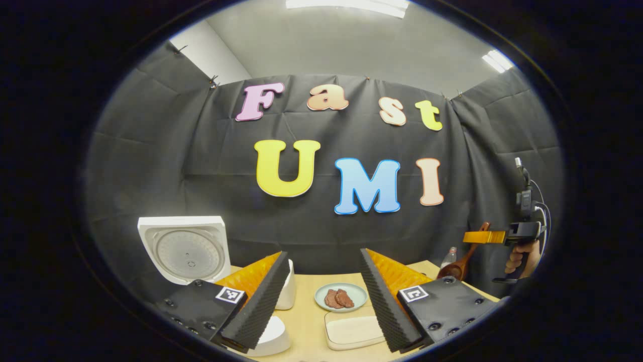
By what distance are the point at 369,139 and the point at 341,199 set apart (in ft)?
1.351

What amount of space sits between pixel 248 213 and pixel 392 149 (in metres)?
0.898

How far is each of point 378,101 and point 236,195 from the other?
106.9 centimetres

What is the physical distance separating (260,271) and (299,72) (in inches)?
112.61

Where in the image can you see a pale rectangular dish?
(352, 331)

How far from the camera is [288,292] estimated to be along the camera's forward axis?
44.1cm

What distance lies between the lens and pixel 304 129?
2.794ft

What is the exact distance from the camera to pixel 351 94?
0.860 metres

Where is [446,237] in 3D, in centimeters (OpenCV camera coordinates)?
(81.9, 40.9, 76.7)

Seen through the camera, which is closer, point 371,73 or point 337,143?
point 337,143

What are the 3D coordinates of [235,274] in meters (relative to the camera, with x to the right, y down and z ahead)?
(-0.067, 0.081, 0.093)

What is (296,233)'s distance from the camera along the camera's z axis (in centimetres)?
79.5

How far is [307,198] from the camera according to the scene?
0.809 meters

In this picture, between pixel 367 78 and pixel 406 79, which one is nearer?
pixel 367 78

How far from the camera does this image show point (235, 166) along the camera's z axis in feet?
2.671

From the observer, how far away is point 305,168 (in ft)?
2.693

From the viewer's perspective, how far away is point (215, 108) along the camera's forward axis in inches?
33.29

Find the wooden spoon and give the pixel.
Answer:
(459, 264)

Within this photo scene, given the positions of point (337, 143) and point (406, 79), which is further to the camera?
point (406, 79)
